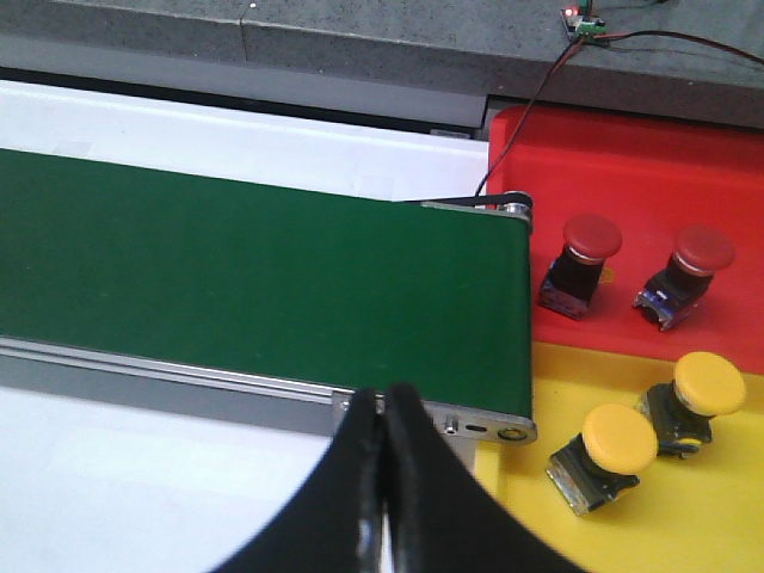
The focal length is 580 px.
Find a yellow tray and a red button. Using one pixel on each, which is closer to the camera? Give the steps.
Yellow tray: pixel (694, 516), depth ~ 34.9 cm
Red button: pixel (590, 233), depth ~ 38.8 cm
Comparison: 34.9 < 38.8
Answer: yellow tray
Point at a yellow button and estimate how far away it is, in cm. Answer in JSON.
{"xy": [618, 436], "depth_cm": 30.1}
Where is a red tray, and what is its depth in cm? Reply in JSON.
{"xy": [659, 176], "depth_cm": 53.7}
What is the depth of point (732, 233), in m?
0.49
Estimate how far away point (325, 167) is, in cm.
53.7
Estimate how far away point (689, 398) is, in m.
0.32
